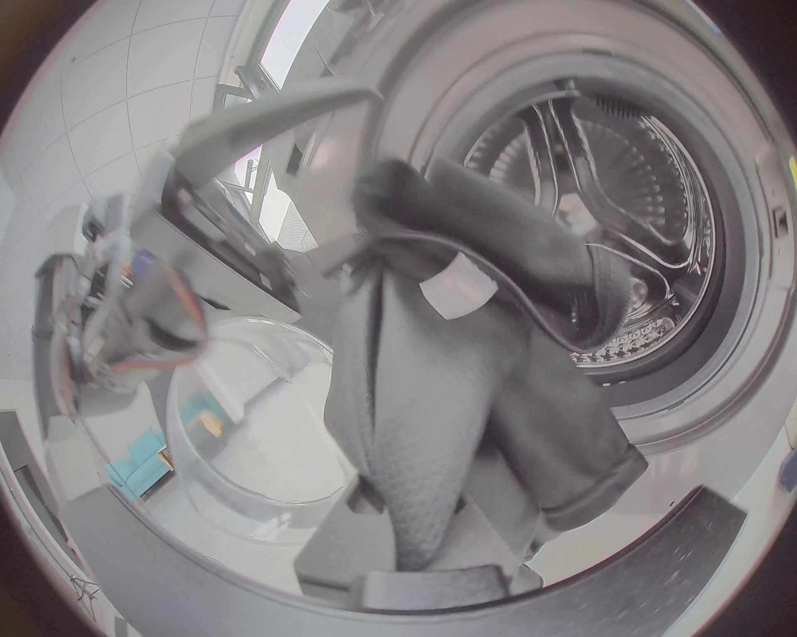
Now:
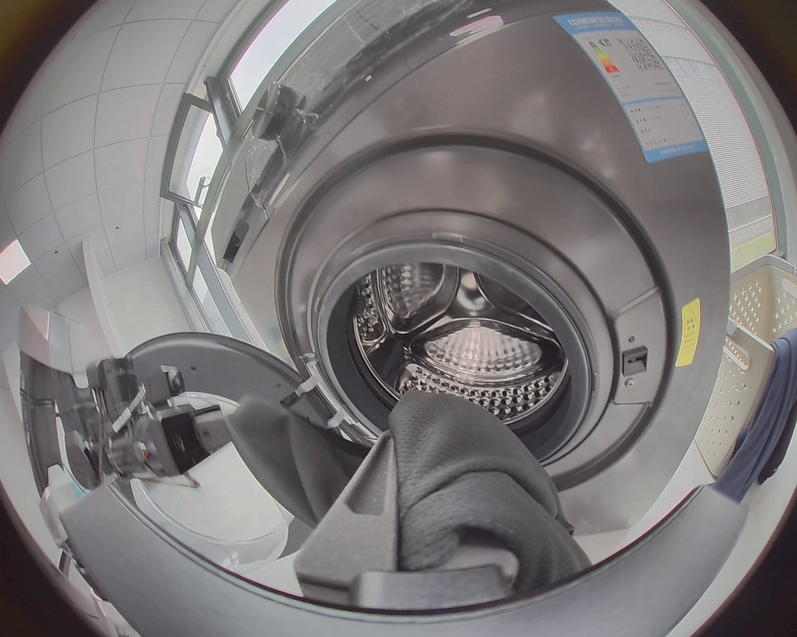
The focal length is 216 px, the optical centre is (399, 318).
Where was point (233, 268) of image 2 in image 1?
[296, 182]
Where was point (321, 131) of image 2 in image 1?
out of view
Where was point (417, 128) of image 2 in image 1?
out of view
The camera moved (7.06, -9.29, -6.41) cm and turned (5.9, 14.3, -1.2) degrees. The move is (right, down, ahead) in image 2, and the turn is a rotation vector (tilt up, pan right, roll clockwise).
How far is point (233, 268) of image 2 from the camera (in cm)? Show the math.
Match in image 1: (296, 182)
Lens distortion: too large to triangulate
Depth by eye ~ 30.3 cm
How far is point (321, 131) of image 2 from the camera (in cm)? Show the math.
Match in image 1: out of view, so can't triangulate
Depth by eye ~ 13.6 cm
